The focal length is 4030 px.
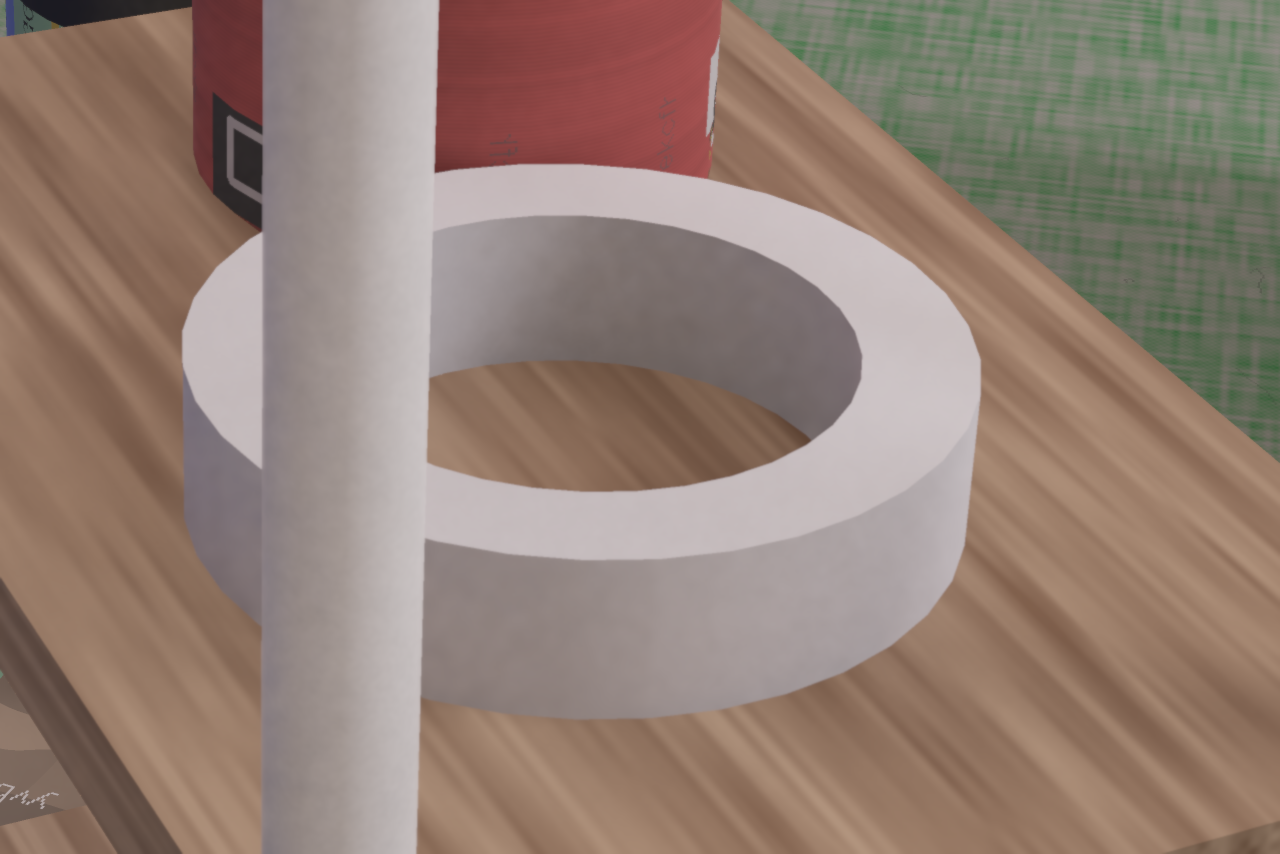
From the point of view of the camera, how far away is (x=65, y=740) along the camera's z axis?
0.52 meters

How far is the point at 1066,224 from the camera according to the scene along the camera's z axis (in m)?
1.03

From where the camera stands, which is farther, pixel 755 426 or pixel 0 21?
pixel 0 21

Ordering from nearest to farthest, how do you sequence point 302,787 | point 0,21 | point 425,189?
point 425,189, point 302,787, point 0,21

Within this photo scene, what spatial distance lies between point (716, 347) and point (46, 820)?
0.754 ft

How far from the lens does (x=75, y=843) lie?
752 millimetres

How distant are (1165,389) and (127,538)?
15.6cm

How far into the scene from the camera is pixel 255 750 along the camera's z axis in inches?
19.77

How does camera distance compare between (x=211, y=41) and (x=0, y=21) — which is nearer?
(x=211, y=41)

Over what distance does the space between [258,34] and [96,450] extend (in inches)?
2.79

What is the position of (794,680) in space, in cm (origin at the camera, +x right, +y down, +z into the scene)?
(2.0, 3.3, 51.8)

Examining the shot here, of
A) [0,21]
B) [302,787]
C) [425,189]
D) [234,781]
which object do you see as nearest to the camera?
[425,189]

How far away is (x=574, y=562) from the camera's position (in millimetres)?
499

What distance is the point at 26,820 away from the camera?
0.76m

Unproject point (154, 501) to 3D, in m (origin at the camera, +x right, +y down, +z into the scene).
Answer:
(-0.066, 0.010, 0.551)

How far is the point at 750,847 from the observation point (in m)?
0.49

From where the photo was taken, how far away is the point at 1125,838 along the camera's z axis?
0.49 m

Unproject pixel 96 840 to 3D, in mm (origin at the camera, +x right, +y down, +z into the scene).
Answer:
(-102, 77, 753)

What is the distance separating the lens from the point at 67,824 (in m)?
0.76

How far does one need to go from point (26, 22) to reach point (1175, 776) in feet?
1.08

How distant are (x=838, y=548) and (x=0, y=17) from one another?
2.085 feet

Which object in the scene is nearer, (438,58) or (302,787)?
(302,787)

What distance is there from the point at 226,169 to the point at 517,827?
6.15 inches
